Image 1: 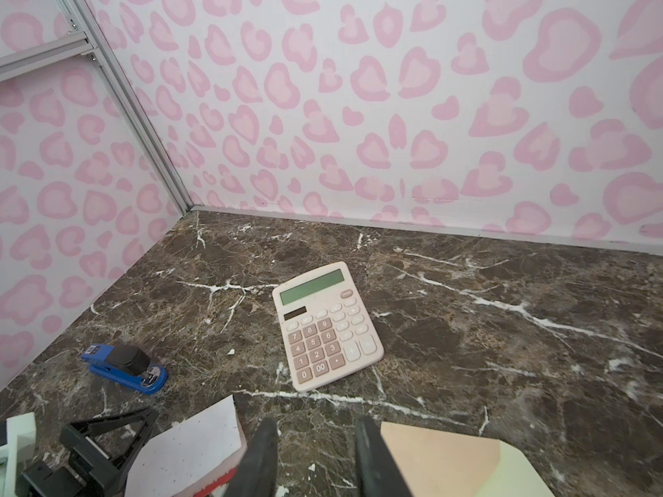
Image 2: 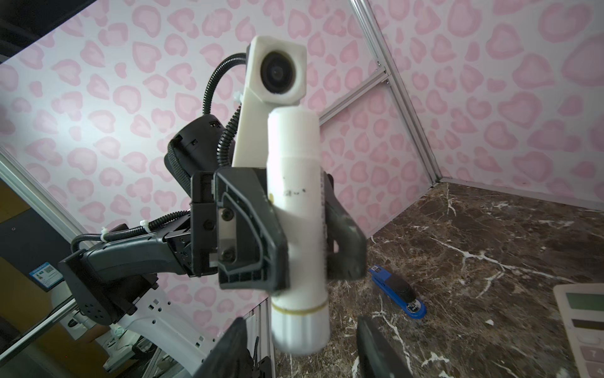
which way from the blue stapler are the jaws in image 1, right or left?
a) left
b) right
b)

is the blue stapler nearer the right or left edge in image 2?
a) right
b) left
a)

